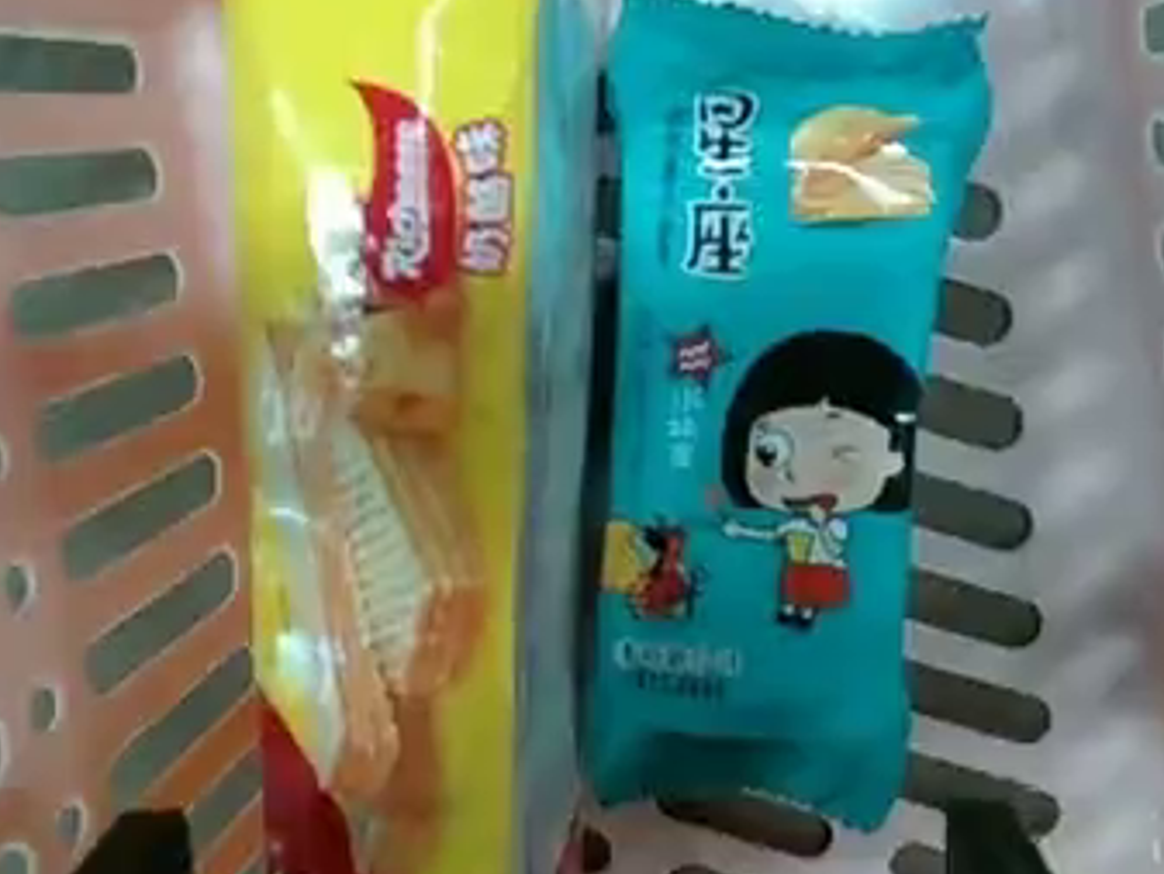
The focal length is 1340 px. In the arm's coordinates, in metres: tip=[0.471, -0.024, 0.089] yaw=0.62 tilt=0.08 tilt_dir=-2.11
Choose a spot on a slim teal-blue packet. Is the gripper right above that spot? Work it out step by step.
Slim teal-blue packet: pixel (789, 447)
Where the gripper would land: (621, 663)
Gap right in the image ≈ 0.024 m
Gap up in the image ≈ 0.034 m
Image right, in the arm's axes = (cos(yaw), sin(yaw)) = (cos(0.62), sin(0.62)) = (0.814, 0.581)
Image up, in the arm's axes = (-sin(yaw), cos(yaw)) = (-0.581, 0.814)
Move = gap right × image right + gap up × image up = 0.024 × (0.814, 0.581) + 0.034 × (-0.581, 0.814) = (0.000, 0.042) m
New position = tip + move = (0.471, -0.024) + (0.000, 0.042) = (0.471, 0.018) m
Length of the move = √(0.000² + 0.042²) = 0.042 m
Lined up (within 0.02 m)? 0.042 ≥ 0.02, so no
